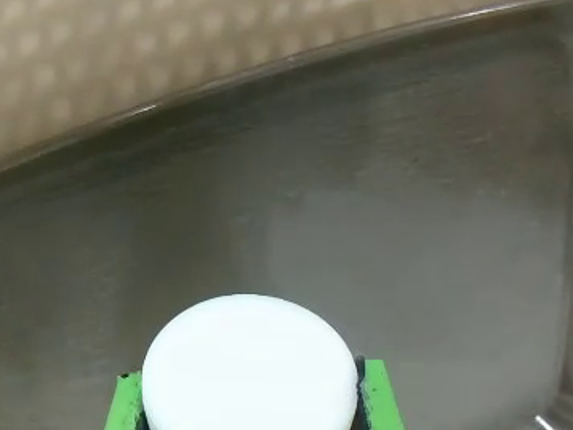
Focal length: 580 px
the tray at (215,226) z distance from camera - 22cm
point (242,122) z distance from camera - 21cm
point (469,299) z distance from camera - 28cm
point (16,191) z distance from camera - 20cm
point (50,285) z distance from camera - 22cm
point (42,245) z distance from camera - 21cm
